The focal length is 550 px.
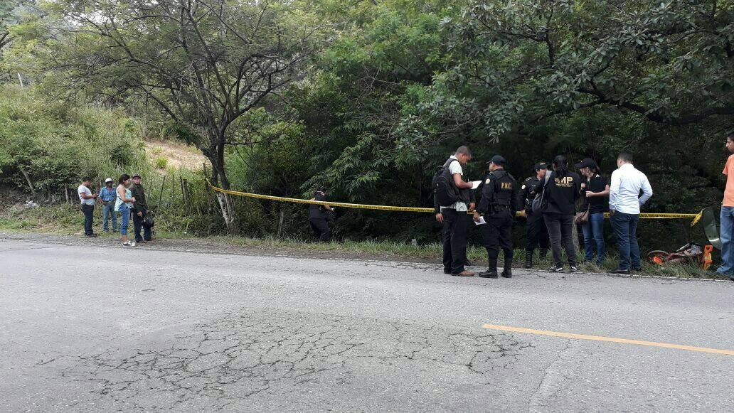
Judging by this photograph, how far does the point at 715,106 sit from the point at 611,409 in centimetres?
964

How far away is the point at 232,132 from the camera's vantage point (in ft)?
56.5

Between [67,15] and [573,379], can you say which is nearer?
[573,379]

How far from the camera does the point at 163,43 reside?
14.1 metres

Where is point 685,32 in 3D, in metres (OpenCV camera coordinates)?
(5.53, -3.03, 9.49)

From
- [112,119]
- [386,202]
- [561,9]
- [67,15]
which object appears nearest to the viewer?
[561,9]

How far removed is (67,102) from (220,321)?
12477 millimetres

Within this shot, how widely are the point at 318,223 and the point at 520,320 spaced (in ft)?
29.0

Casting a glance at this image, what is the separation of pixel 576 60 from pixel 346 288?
6.05 m

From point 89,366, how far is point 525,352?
3852mm

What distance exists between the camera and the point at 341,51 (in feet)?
46.5

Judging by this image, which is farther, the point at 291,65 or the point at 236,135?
the point at 236,135

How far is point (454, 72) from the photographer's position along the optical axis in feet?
36.3

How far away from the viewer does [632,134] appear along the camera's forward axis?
12992mm

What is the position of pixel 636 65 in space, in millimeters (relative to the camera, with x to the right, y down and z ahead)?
(5689, -2968, 11508)

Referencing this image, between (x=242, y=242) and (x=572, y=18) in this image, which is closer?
(x=572, y=18)

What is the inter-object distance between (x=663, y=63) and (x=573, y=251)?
4989 millimetres

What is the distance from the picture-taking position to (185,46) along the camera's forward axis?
13930 mm

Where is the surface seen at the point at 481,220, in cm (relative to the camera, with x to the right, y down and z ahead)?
(184, 22, 876)

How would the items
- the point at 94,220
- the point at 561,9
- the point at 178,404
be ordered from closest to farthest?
1. the point at 178,404
2. the point at 561,9
3. the point at 94,220

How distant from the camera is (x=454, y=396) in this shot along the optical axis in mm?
3990

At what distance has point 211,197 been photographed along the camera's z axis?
17906mm

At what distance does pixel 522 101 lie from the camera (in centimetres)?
1080
